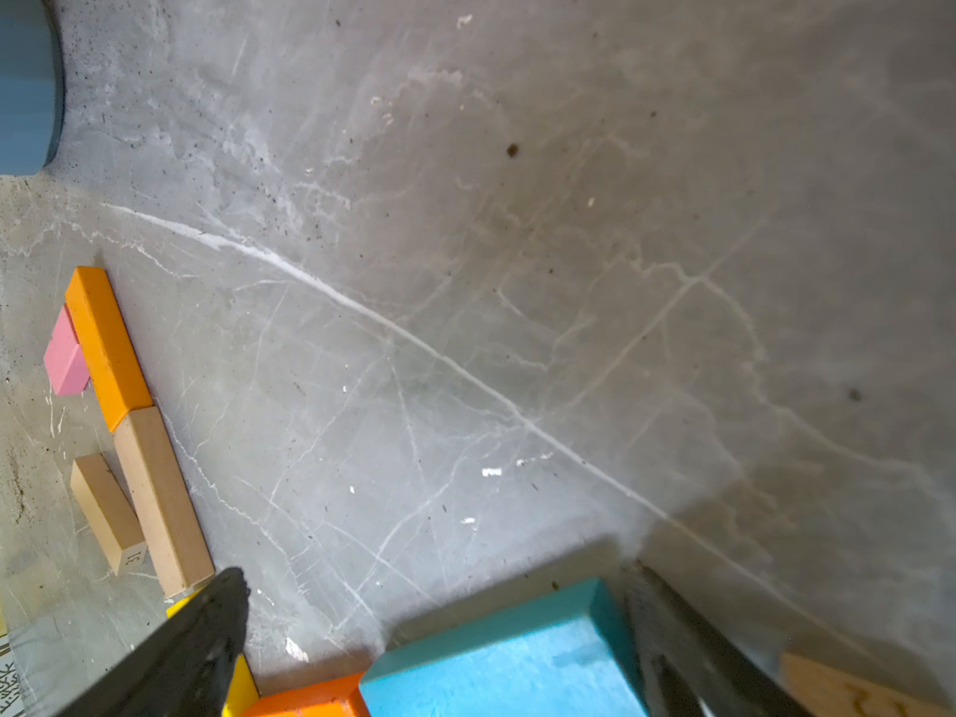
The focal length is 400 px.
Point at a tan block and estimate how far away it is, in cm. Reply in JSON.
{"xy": [182, 561], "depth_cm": 20.0}
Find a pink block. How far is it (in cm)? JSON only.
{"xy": [66, 367], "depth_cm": 25.7}
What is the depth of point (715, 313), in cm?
8.6
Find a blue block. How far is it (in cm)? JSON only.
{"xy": [544, 658], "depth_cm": 10.0}
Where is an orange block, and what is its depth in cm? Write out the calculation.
Position in the image: (98, 322)
Edges: (77, 267), (129, 411)
Size in the image = √((129 − 77)² + (411 − 267)²) = 153 px
True size ≈ 8.9 cm
Depth = focal length × true size ÷ size in the image = 400 × 8.9 ÷ 153 = 23.3 cm
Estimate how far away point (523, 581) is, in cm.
11.7
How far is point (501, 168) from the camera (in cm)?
10.8
